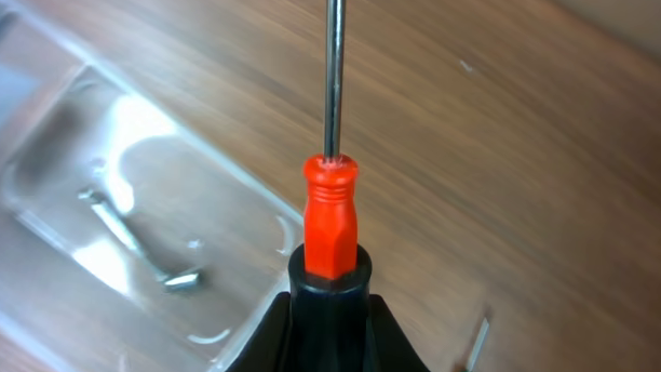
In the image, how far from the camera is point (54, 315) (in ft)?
1.09

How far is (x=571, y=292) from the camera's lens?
34.7 centimetres

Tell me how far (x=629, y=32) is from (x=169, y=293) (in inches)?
20.54

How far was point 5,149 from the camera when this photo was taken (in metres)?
0.34

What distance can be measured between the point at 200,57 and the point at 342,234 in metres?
0.34

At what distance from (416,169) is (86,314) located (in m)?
0.35

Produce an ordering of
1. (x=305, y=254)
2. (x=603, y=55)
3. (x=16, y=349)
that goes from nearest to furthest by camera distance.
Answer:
(x=305, y=254), (x=16, y=349), (x=603, y=55)

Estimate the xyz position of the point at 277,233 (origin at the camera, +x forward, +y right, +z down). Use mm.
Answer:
(343, -52, 46)

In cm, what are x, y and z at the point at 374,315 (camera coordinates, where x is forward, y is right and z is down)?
(7.0, 0.9, 2.6)

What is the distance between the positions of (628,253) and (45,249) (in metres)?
0.57

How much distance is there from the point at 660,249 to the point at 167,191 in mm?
495

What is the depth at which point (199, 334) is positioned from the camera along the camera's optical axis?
0.34 meters

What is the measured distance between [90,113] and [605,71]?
526mm

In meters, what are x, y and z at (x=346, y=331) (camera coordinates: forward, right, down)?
(0.070, 0.003, 0.029)

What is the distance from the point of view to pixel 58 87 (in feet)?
1.13

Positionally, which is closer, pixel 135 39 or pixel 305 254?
pixel 305 254

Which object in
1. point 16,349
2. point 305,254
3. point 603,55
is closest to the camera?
point 305,254

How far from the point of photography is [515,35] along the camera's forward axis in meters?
0.36

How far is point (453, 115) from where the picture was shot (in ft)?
1.16

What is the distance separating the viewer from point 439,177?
349 millimetres

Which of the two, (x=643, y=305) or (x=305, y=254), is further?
(x=643, y=305)

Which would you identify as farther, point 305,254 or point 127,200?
point 127,200

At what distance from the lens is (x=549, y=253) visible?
1.142 ft
